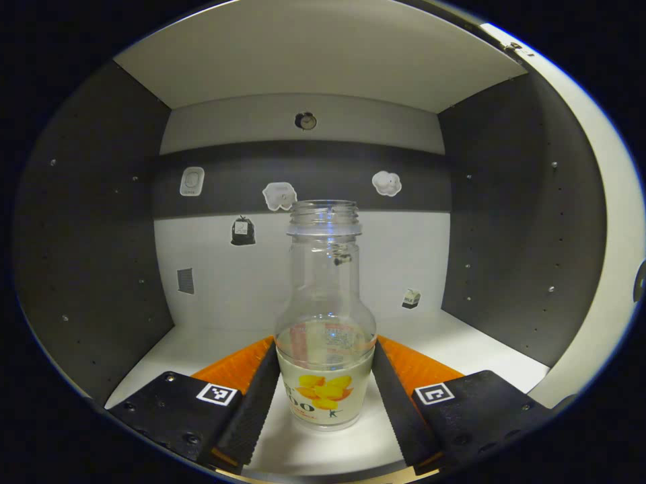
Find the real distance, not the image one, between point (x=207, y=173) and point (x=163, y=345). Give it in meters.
0.291 meters.

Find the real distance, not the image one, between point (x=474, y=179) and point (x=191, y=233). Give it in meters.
0.418 meters.

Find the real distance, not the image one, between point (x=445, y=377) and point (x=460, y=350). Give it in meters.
0.200 meters.

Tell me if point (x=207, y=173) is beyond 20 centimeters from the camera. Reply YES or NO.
YES.

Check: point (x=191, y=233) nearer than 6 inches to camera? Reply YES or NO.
NO.

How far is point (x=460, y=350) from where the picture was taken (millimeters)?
208 millimeters.

